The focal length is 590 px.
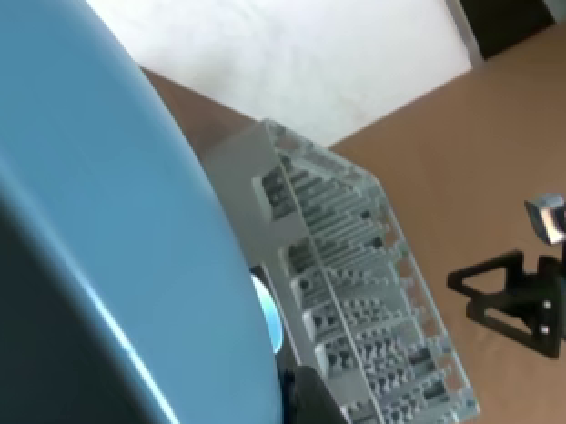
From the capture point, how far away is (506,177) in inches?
43.91

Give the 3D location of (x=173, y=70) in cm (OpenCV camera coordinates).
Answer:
(-14.4, -18.7, 76.9)

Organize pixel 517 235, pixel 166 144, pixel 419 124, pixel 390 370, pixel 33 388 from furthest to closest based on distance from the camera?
pixel 419 124 → pixel 517 235 → pixel 390 370 → pixel 33 388 → pixel 166 144

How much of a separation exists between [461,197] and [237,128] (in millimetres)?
487

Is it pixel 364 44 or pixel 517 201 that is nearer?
pixel 364 44

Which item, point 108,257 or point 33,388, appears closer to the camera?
point 108,257

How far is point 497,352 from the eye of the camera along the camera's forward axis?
106.5 centimetres

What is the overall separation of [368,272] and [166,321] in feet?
3.128

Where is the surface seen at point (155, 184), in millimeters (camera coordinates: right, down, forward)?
(-15, -3, 68)

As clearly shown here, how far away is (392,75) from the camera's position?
106.1cm

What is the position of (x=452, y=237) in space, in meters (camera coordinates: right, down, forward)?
(0.326, 0.048, 1.152)

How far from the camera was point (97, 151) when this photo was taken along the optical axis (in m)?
0.061

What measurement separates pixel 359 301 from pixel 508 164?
417mm

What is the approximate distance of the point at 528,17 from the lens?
109.7cm

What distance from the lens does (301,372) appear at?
0.089m

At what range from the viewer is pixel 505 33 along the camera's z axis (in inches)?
43.71

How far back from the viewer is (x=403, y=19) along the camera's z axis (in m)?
0.887

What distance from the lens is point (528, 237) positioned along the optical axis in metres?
1.089

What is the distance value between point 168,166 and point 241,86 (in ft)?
2.729

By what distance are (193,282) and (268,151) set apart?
659 millimetres

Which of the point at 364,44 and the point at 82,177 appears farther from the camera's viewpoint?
the point at 364,44

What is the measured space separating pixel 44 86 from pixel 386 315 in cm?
96.3

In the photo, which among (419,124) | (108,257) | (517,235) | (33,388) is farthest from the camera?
(419,124)
